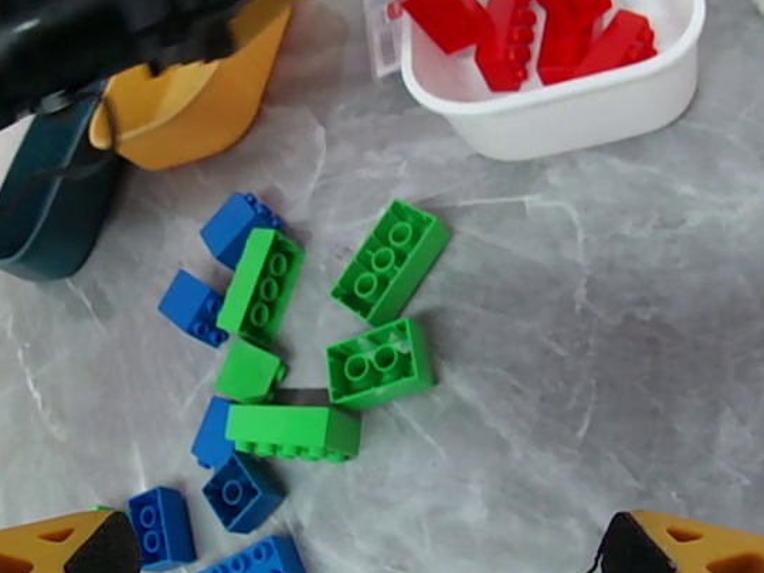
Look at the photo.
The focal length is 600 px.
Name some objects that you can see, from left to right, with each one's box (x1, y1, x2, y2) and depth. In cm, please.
1. blue toy brick: [129, 486, 197, 572]; 31.3 cm
2. blue toy brick: [159, 269, 228, 347]; 35.4 cm
3. blue toy brick: [191, 397, 235, 469]; 32.2 cm
4. blue toy brick: [200, 193, 283, 269]; 36.9 cm
5. blue toy brick: [203, 454, 285, 535]; 29.1 cm
6. green toy brick: [215, 338, 288, 404]; 32.3 cm
7. green toy brick: [217, 228, 305, 346]; 34.8 cm
8. green toy brick: [225, 404, 361, 462]; 27.5 cm
9. green toy brick: [326, 319, 435, 410]; 29.2 cm
10. green toy brick: [332, 200, 451, 326]; 30.9 cm
11. red toy brick: [537, 16, 601, 85]; 30.7 cm
12. red toy brick: [573, 10, 656, 78]; 27.5 cm

